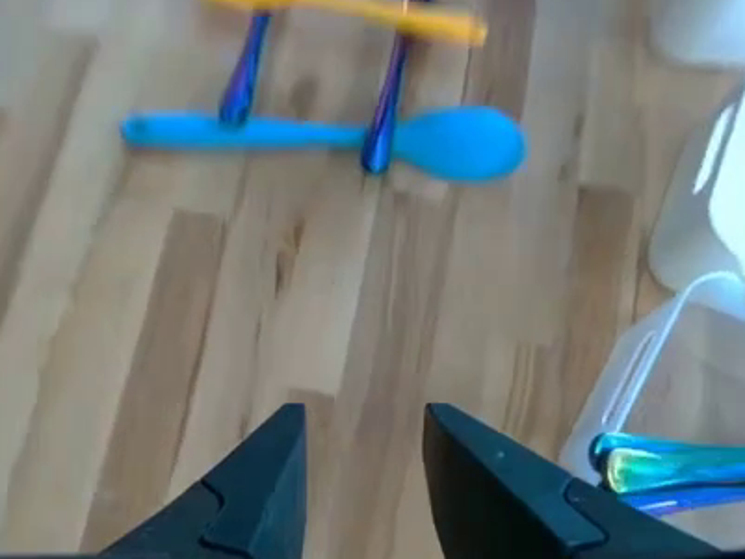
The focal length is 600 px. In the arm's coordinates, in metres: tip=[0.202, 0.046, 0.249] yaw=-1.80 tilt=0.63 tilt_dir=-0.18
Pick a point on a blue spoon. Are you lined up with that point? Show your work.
Blue spoon: pixel (459, 143)
Spot straight below the gripper: (349, 467)
Offset right in the image ≈ 0.076 m
Offset up in the image ≈ 0.214 m
Image right, in the arm's axes = (cos(yaw), sin(yaw)) = (cos(-1.80), sin(-1.80)) = (-0.227, -0.974)
Image up, in the arm's axes = (-sin(yaw), cos(yaw)) = (0.974, -0.227)
Move = offset right * image right + offset up * image up = 0.076 * (-0.227, -0.974) + 0.214 * (0.974, -0.227) = (0.191, -0.123) m
Goal = tip + move = (0.202, 0.046) + (0.191, -0.123) = (0.393, -0.077) m
Length of the move = sqrt(0.191^2 + (-0.123)^2) = 0.227 m
Lined up (within 0.02 m)? 0.227 >= 0.02, so no
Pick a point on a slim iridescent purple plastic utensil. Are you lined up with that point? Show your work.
Slim iridescent purple plastic utensil: pixel (376, 147)
Spot straight below the gripper: (349, 467)
Offset right in the image ≈ 0.019 m
Offset up in the image ≈ 0.206 m
Image right, in the arm's axes = (cos(yaw), sin(yaw)) = (cos(-1.80), sin(-1.80)) = (-0.227, -0.974)
Image up, in the arm's axes = (-sin(yaw), cos(yaw)) = (0.974, -0.227)
Move = offset right * image right + offset up * image up = 0.019 * (-0.227, -0.974) + 0.206 * (0.974, -0.227) = (0.196, -0.065) m
Goal = tip + move = (0.202, 0.046) + (0.196, -0.065) = (0.398, -0.019) m
Length of the move = sqrt(0.196^2 + (-0.065)^2) = 0.206 m
Lined up (within 0.02 m)? 0.206 >= 0.02, so no
